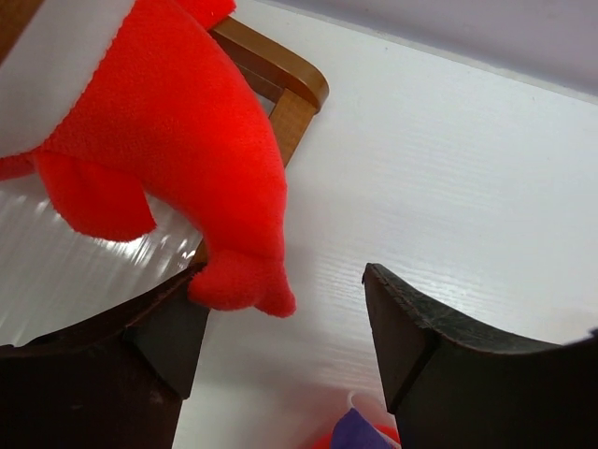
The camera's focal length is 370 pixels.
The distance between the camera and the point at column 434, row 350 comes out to 73 mm.
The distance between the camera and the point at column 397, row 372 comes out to 101 mm.
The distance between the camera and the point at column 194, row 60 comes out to 109 mm.
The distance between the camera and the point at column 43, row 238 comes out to 187 mm.
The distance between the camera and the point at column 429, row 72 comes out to 223 mm.
